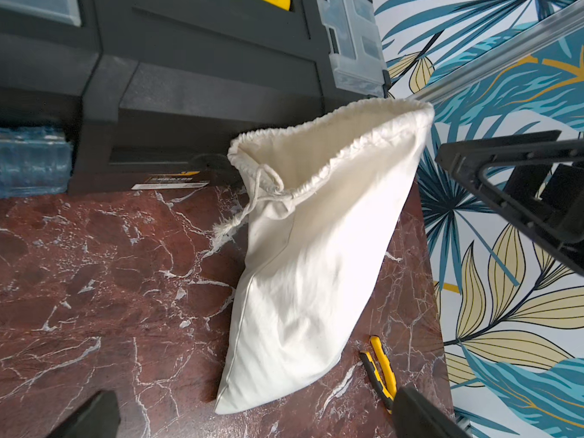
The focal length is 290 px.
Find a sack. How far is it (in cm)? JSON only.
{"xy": [328, 173], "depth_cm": 20.4}
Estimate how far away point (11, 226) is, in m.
0.251
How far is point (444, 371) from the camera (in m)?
0.653
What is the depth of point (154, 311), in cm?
30.9
